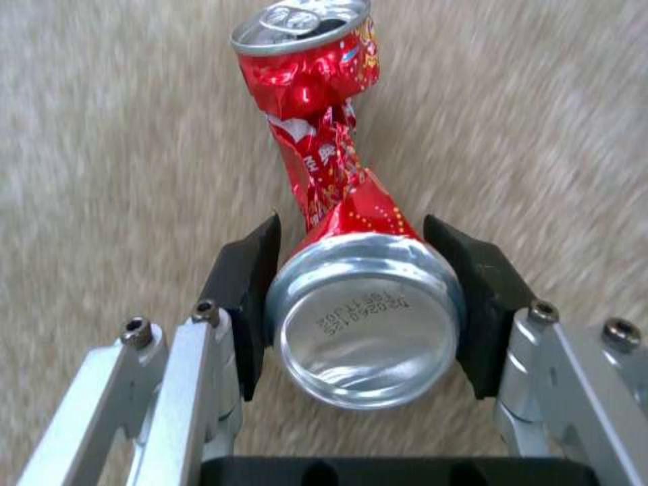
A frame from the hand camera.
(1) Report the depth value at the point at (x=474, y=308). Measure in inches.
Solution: 3.7 in.
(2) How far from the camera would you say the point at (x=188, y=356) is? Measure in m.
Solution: Looks like 0.069 m.
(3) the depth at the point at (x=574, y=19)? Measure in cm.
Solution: Roughly 16.2 cm.
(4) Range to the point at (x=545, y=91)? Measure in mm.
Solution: Estimated at 152 mm.
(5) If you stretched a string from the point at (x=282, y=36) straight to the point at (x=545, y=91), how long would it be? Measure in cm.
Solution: Around 12.5 cm.
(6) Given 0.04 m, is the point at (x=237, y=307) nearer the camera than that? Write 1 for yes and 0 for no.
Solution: 0
